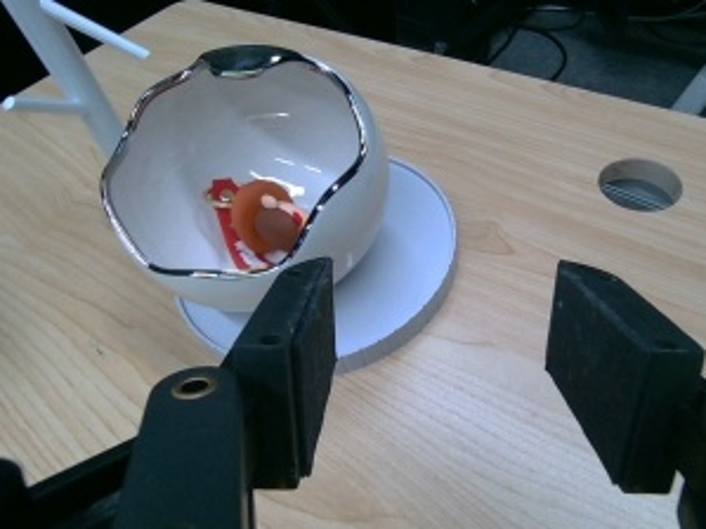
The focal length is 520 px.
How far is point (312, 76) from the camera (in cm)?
24.9
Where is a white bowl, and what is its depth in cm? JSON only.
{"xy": [256, 114], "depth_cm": 29.4}
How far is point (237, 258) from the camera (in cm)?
28.0
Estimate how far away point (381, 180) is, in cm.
24.1
